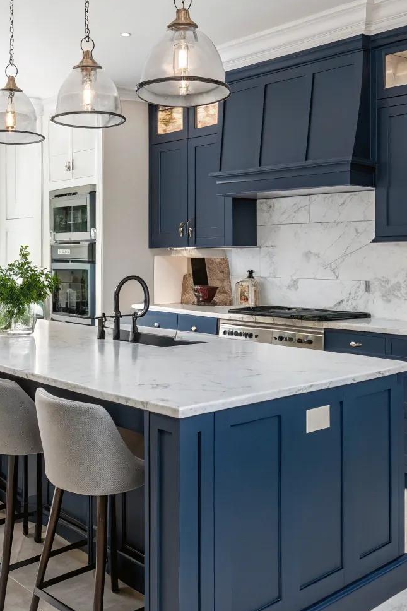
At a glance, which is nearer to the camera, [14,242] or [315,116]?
[315,116]

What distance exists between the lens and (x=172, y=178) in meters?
5.45

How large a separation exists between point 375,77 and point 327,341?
1629mm

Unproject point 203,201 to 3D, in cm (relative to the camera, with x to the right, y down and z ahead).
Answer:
(0, -83, 520)

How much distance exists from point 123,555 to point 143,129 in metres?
3.84

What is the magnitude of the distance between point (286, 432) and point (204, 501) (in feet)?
1.27

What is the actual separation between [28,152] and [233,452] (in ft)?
15.5

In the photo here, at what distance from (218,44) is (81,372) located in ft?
10.2

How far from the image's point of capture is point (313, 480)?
2.29 meters

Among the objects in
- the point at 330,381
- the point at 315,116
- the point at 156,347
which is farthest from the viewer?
the point at 315,116

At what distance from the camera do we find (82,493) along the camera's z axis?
6.93 feet

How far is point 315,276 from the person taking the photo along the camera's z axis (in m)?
4.84

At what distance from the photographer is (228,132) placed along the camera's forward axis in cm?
478

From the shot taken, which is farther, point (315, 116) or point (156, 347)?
point (315, 116)

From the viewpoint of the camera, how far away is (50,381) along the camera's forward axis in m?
2.24

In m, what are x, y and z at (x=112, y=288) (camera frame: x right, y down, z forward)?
(-0.76, -0.15, 5.49)

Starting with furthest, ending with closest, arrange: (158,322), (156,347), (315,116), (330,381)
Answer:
(158,322) → (315,116) → (156,347) → (330,381)

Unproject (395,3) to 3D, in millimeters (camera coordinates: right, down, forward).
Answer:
(1103, -1737, 3767)

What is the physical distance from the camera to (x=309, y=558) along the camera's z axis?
229 cm

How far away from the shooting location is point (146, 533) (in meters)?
1.98

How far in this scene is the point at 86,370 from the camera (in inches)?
93.6

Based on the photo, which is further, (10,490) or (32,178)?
(32,178)

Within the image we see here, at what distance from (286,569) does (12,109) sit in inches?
92.5
